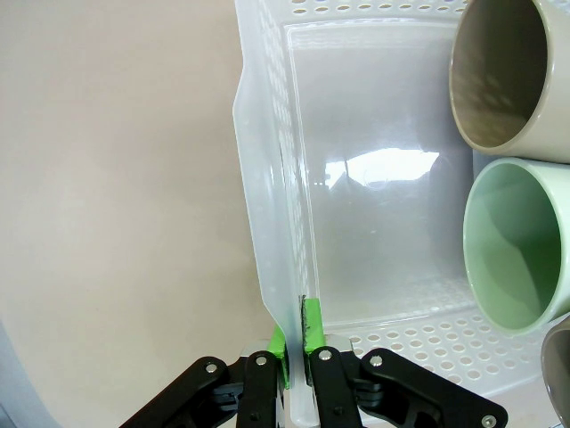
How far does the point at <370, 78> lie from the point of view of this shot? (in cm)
17.4cm from the camera.
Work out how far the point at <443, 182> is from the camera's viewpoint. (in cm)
18.3cm, roughly.
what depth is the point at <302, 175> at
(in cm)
Its depth is about 19.1cm.
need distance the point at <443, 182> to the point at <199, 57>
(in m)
It's about 0.173m.
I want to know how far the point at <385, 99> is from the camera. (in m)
Close to 0.176m.
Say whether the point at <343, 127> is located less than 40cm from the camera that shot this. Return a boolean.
true
